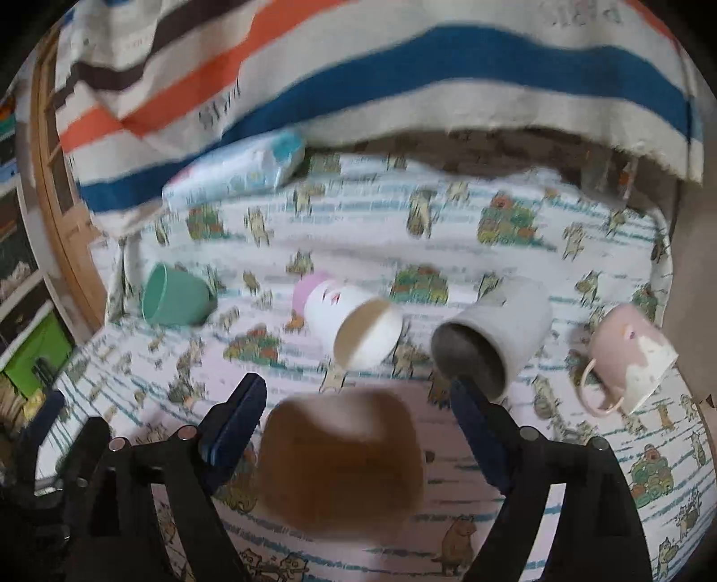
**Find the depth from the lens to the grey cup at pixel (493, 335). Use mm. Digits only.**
180

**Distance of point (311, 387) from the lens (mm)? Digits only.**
258

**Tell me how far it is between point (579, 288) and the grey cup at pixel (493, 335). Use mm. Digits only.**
238

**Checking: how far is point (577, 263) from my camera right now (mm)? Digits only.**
273

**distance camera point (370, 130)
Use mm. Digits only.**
294

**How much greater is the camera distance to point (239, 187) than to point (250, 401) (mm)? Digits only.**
213

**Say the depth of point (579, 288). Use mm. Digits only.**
289

